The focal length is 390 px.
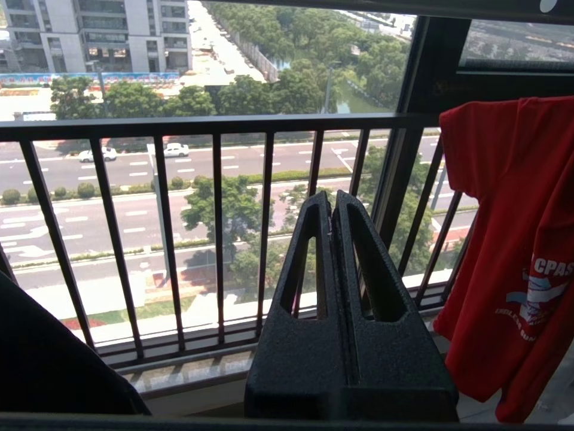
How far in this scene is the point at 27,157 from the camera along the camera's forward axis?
78.2 centimetres

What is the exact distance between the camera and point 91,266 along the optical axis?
3.294ft

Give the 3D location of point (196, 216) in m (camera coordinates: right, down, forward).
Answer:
(-0.232, 0.004, 1.006)

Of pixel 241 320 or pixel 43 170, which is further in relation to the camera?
pixel 241 320

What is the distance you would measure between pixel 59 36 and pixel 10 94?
0.148 meters

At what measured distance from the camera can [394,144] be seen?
1.023 m

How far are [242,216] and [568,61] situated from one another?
96.9cm

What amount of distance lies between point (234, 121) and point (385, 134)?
1.353 ft

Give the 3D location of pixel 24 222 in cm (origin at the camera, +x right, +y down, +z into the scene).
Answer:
(-57.1, 1.7, 85.5)

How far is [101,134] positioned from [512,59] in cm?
99.9

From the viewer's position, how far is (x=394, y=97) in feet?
3.072

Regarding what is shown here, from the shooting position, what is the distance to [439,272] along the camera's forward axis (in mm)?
1410

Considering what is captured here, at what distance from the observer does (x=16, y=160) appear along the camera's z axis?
0.781m

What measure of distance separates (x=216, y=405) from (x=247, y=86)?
98.1 cm

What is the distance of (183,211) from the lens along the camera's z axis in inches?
38.91

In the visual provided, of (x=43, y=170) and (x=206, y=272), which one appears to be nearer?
(x=43, y=170)

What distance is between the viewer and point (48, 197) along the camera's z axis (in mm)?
851

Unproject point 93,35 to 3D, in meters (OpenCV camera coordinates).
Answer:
(-0.341, -0.318, 0.693)

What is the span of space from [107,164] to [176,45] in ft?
0.964

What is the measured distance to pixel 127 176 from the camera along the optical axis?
0.868 m
